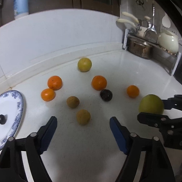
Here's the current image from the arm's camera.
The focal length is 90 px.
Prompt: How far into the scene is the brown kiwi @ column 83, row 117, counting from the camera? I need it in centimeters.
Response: The depth is 15.2 centimeters.

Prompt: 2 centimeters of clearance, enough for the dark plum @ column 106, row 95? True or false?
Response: false

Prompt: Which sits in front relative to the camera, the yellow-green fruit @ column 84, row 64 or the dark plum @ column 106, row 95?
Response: The dark plum, I think.

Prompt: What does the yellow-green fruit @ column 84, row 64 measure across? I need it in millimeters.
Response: Around 49 millimeters across.

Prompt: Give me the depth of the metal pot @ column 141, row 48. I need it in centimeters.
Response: Roughly 39.2 centimeters.

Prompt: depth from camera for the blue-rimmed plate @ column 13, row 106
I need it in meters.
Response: It's 0.187 meters away.

